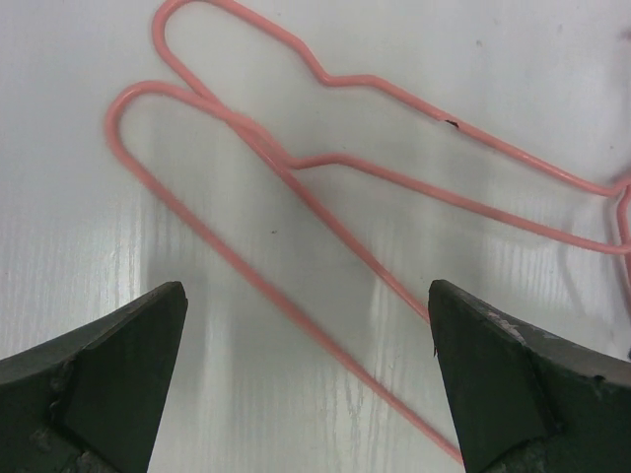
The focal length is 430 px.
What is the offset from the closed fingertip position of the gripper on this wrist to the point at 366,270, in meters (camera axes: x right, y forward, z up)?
(0.025, 0.035, 0.004)

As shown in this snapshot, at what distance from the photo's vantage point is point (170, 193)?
0.171 metres

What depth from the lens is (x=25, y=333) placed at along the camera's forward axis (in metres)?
0.161

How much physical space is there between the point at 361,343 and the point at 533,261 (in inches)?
3.56

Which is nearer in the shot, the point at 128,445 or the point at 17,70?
the point at 128,445

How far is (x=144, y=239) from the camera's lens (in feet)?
0.555

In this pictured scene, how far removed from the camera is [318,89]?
182 mm

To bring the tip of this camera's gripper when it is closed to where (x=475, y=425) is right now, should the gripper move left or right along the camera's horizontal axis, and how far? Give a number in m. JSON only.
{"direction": "right", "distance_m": 0.044}

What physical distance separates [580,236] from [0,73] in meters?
0.259

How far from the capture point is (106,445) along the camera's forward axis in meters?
0.090

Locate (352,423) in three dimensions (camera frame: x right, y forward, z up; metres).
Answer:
(0.016, 0.183, -0.081)

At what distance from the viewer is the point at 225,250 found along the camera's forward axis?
0.573ft

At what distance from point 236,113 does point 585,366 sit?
0.148 meters

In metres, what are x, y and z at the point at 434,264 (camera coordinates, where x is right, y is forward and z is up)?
(0.053, 0.190, -0.013)

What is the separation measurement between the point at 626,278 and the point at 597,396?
7.14 inches

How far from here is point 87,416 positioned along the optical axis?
0.082m

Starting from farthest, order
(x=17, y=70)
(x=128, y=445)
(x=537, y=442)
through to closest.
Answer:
(x=17, y=70)
(x=128, y=445)
(x=537, y=442)

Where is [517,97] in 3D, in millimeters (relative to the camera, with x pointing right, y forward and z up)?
(94, 198, 65)

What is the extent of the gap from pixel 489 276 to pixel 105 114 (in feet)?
0.583

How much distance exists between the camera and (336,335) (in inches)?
7.17

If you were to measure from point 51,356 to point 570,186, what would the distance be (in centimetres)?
21.6

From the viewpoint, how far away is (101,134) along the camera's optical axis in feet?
0.547

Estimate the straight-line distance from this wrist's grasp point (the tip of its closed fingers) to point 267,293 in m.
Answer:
0.033

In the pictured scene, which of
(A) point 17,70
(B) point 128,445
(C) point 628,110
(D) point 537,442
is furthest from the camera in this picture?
(C) point 628,110

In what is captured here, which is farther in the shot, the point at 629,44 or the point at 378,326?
the point at 629,44

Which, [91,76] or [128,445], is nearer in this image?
[128,445]

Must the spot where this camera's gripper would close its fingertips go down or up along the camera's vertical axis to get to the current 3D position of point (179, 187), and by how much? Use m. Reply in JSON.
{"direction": "up", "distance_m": 0.039}
